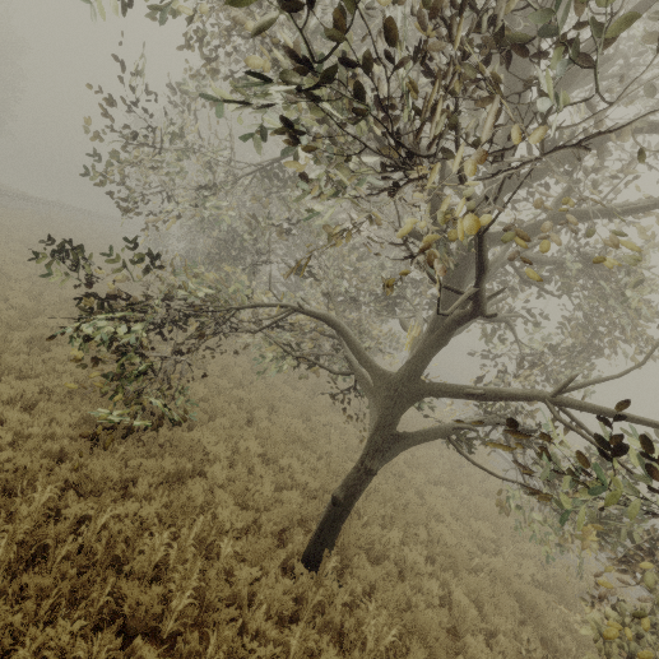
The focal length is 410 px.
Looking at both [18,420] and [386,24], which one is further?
[18,420]

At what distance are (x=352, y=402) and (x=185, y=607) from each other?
37.9 feet

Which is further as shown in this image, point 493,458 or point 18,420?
point 493,458

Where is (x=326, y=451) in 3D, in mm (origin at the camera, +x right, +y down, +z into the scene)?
(-88, 3596, 12358)

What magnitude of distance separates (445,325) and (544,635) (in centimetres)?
677

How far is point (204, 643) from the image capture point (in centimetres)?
489

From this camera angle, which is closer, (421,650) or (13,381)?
(421,650)

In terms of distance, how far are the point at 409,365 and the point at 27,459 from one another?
6.05m

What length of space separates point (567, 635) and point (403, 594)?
3.71m

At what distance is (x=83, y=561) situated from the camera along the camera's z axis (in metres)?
5.25

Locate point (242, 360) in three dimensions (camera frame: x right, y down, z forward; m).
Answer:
(-3.26, 1.10, 15.29)

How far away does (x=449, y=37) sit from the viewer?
7.37 ft

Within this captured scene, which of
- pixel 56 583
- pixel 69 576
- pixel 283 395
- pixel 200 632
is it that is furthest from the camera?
pixel 283 395

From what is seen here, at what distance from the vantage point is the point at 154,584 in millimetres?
5573

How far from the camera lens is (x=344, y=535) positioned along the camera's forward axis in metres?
7.60

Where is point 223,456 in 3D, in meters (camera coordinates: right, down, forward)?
(-2.27, 2.70, 8.86)

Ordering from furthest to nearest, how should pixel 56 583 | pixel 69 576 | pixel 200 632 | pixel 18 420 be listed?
pixel 18 420 > pixel 200 632 > pixel 69 576 > pixel 56 583

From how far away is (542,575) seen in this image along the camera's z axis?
32.3ft

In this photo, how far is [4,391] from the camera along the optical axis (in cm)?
764

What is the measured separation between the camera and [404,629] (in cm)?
646

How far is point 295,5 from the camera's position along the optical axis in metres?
1.99

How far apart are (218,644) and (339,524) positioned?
265 cm

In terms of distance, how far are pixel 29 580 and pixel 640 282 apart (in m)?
8.68
